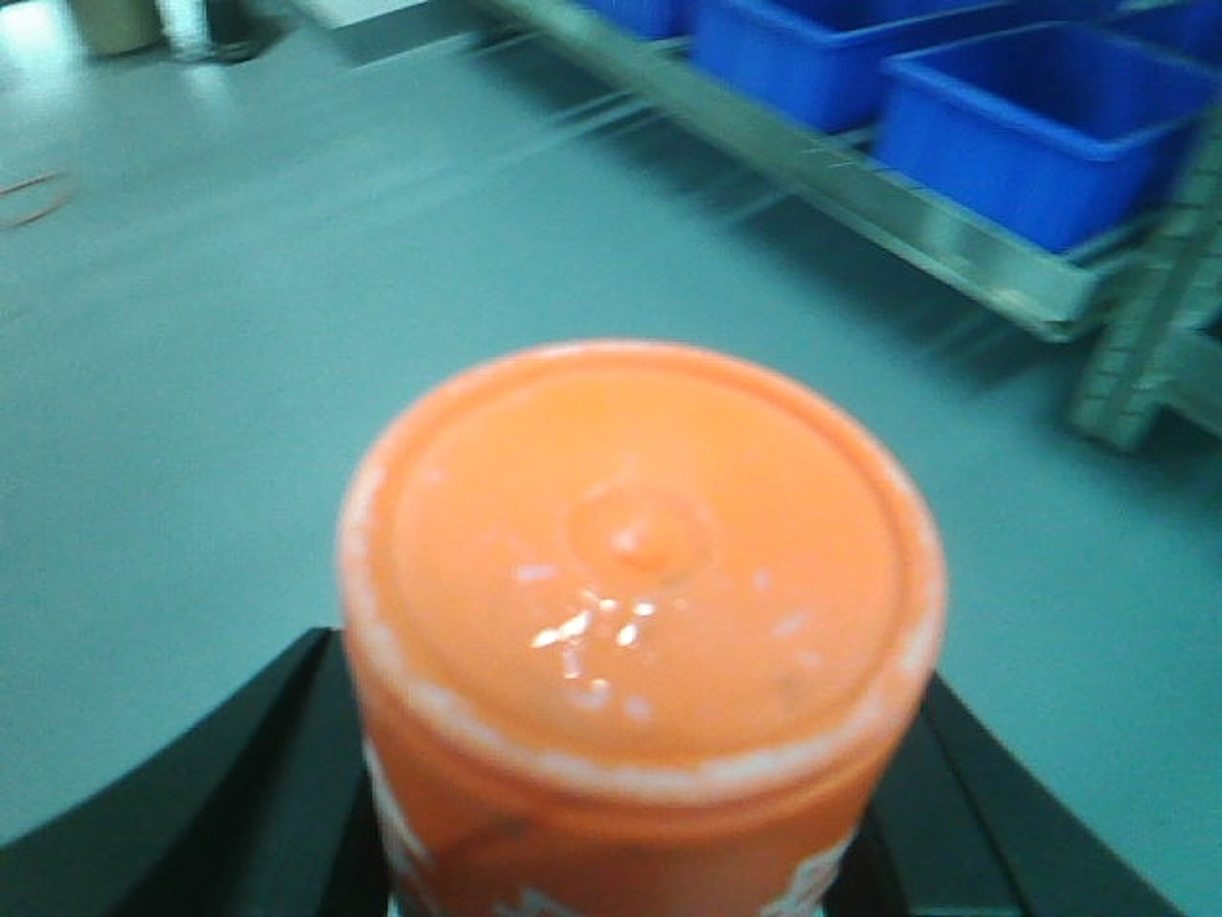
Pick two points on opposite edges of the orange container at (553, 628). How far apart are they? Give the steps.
Physical size ≈ 5.2 cm
Edge pixels: (342, 628), (942, 628)
Size in pixels = 942 - 342 = 600 px
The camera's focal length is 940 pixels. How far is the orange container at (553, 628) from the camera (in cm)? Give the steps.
Depth = focal length × physical size / size in pixels = 940 × 5.2 / 600 = 8.1 cm
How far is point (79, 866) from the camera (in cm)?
7.0
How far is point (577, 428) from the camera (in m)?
0.10
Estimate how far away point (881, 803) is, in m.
0.08
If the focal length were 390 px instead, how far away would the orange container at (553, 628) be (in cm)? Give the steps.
Depth = focal length × physical size / size in pixels = 390 × 5.2 / 600 = 3.4 cm
